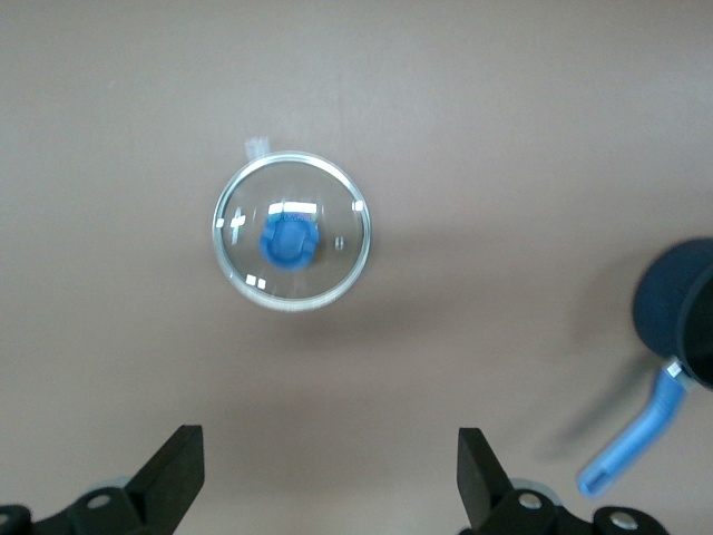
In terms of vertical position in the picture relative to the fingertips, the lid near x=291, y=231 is further up.
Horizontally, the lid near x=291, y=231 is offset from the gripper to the left.
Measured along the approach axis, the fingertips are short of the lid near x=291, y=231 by 28 cm.
